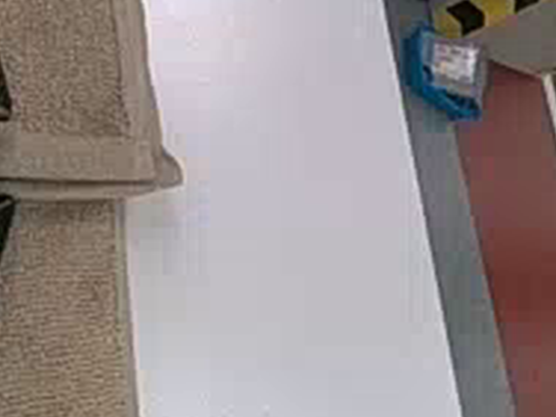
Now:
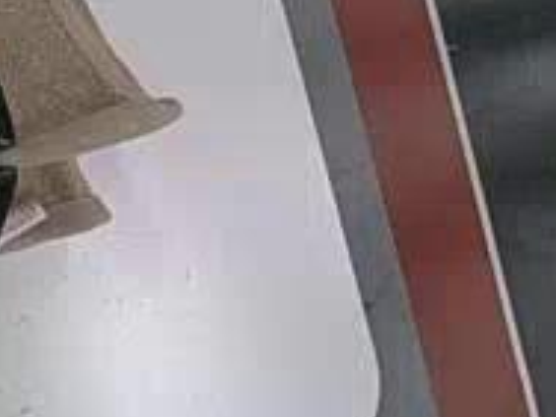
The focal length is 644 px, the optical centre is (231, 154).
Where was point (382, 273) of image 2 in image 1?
out of view
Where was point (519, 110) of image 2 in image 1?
out of view
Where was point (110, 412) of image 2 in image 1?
out of view
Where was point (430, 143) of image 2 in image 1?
out of view
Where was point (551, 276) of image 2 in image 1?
out of view
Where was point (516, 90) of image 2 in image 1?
out of view
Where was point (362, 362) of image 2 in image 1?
out of view
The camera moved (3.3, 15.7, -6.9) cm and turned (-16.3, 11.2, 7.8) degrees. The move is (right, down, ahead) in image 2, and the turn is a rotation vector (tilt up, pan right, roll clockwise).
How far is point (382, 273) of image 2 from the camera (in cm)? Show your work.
Match in image 1: out of view, so can't triangulate
Depth by eye ≈ 211.6 cm
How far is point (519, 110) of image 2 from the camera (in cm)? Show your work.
Match in image 1: out of view, so can't triangulate
Depth by eye ≈ 362.5 cm
